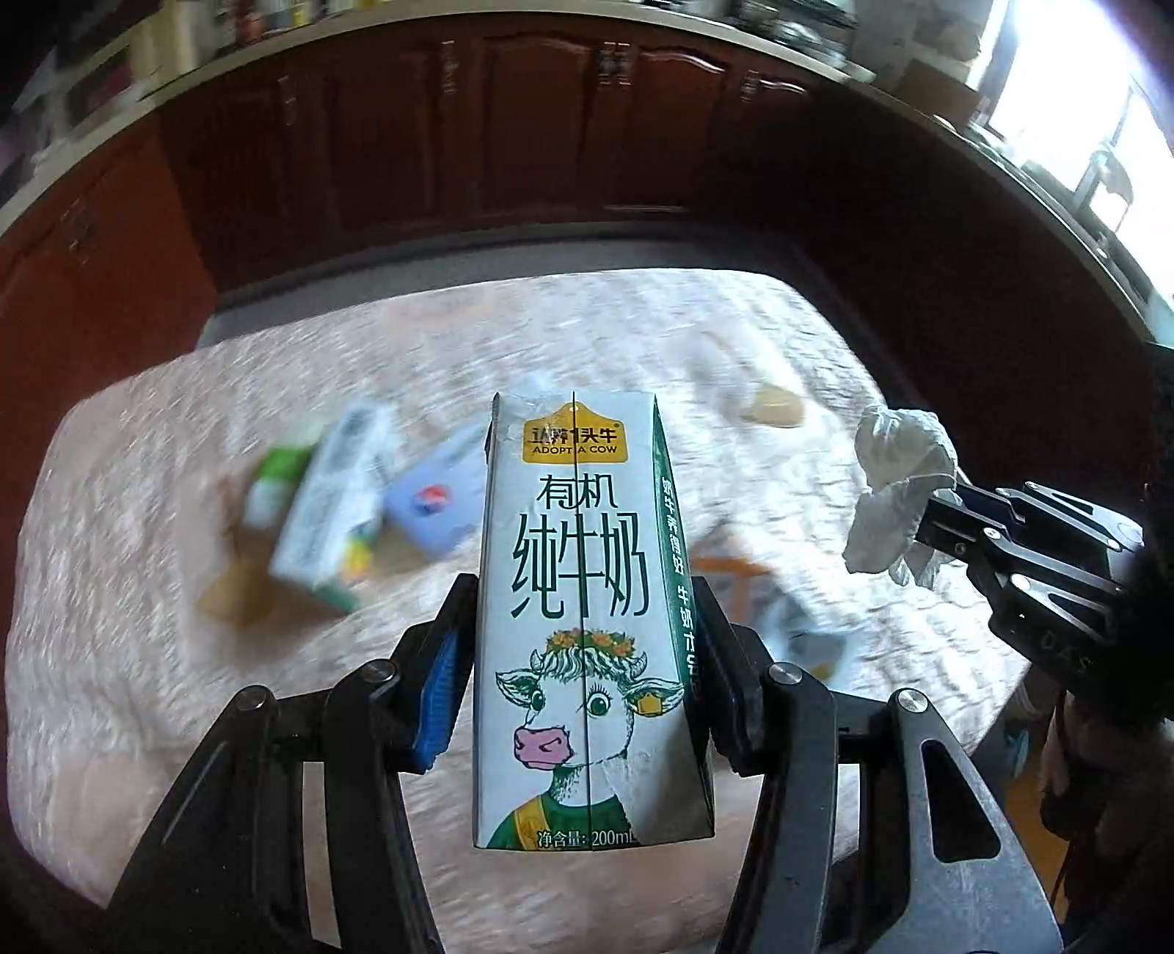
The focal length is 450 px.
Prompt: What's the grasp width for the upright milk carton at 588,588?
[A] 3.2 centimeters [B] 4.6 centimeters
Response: B

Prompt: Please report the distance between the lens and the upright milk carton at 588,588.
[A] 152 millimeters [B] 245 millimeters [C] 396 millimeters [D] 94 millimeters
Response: D

